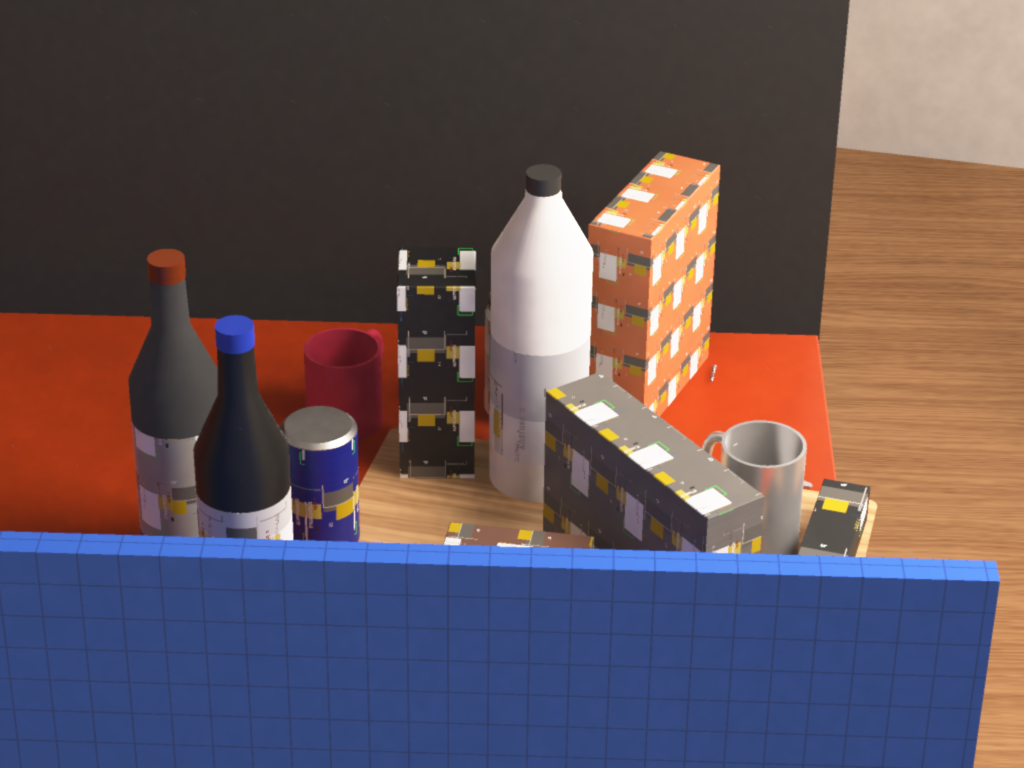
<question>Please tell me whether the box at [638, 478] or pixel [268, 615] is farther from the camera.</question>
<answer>The box at [638, 478].</answer>
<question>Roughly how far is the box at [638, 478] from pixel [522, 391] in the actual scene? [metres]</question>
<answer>0.19 m.</answer>
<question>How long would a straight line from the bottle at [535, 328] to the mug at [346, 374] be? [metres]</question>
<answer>0.23 m.</answer>
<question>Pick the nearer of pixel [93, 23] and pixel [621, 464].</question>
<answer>Pixel [621, 464].</answer>
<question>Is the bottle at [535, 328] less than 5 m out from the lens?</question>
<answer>Yes.</answer>
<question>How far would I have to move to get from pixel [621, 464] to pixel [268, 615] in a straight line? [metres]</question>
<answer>0.62 m.</answer>
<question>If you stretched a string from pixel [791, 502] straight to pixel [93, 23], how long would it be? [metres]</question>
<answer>0.84 m.</answer>
